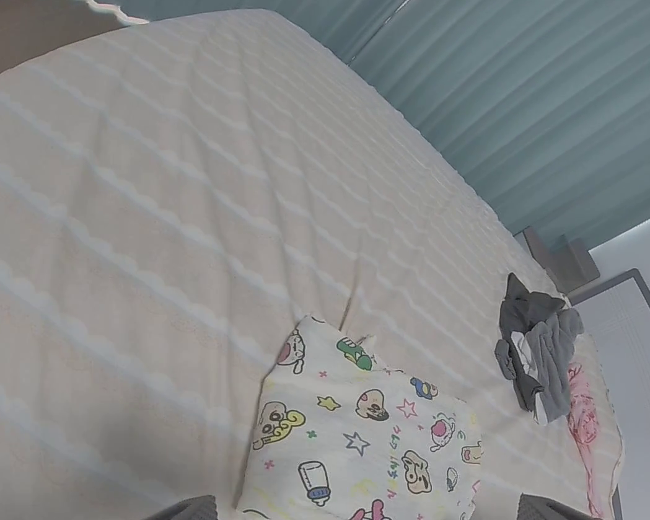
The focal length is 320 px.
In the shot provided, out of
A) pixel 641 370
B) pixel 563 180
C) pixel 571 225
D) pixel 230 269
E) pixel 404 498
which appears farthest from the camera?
pixel 571 225

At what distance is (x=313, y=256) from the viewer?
1.442ft

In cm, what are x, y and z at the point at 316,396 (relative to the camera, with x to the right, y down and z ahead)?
(-1.0, 12.5, 28.1)

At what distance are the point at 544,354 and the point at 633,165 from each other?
1424 mm

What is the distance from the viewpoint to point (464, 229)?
3.029 feet

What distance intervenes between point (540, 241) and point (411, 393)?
1839mm

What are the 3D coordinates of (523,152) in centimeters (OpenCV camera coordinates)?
(93.1, -57.2, 140.2)

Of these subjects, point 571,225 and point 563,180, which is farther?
point 571,225

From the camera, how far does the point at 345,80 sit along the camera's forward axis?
3.329ft

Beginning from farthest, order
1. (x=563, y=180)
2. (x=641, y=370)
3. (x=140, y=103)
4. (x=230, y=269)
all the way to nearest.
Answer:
(x=563, y=180) → (x=641, y=370) → (x=140, y=103) → (x=230, y=269)

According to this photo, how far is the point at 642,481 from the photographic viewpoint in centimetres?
65.6

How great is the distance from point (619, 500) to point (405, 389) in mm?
1298

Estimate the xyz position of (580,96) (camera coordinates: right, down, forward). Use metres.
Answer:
(1.088, -0.812, 1.147)

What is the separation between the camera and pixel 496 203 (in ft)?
5.323

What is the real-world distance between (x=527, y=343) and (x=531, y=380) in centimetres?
13.4

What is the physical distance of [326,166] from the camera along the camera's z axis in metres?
0.606

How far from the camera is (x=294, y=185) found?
505mm

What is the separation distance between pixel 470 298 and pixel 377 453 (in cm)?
52.8

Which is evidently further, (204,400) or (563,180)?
(563,180)

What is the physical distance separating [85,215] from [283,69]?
2.134ft

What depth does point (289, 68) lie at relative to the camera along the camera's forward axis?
2.609 ft

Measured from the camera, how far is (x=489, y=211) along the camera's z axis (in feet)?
4.200

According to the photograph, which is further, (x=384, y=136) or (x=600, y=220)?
(x=600, y=220)
